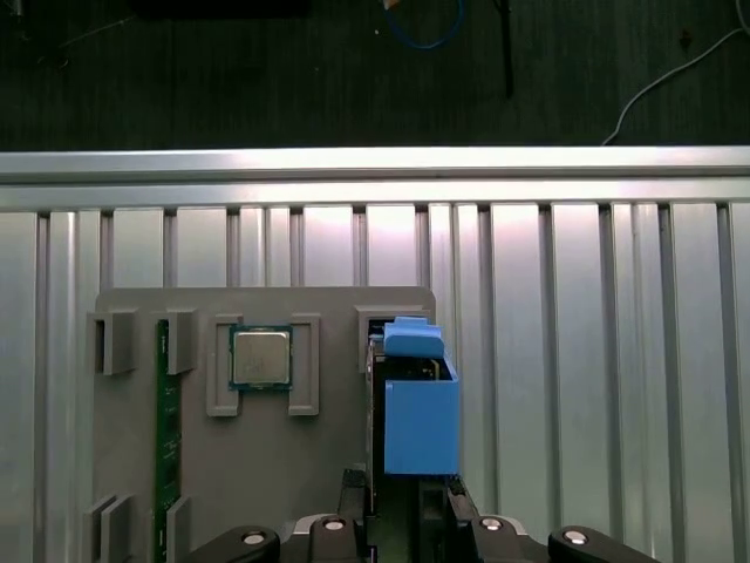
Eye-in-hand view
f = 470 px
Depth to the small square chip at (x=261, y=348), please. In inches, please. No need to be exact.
From where the picture was taken, the small square chip at (x=261, y=348) is about 11 in away.
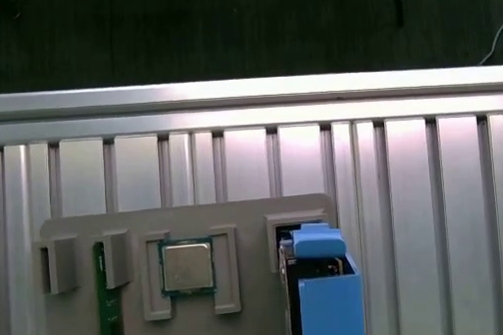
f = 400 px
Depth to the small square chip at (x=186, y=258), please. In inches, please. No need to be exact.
From where the picture was taken, the small square chip at (x=186, y=258) is about 10 in away.
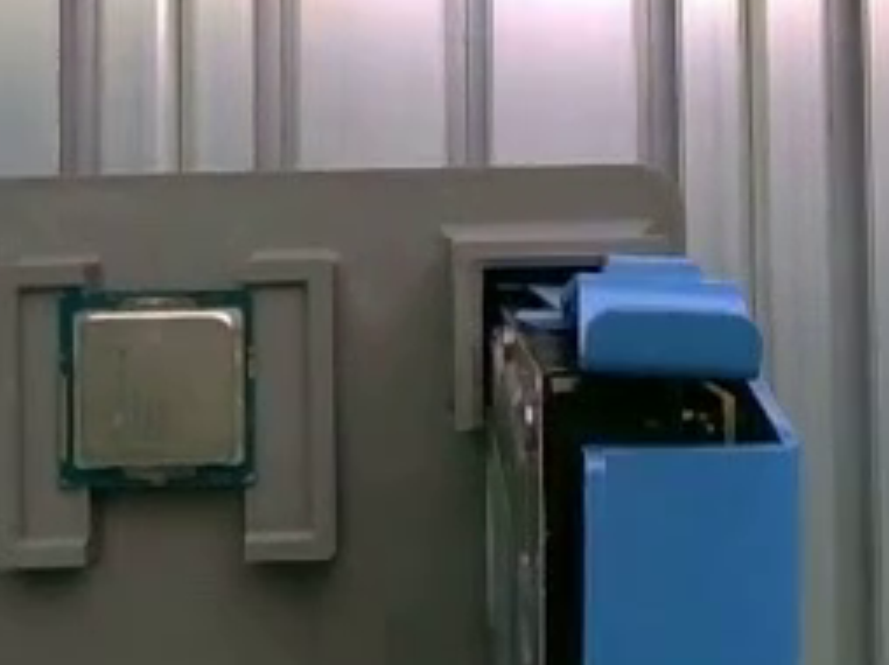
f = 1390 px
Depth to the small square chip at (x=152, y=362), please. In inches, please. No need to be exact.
From where the picture was taken, the small square chip at (x=152, y=362) is about 10 in away.
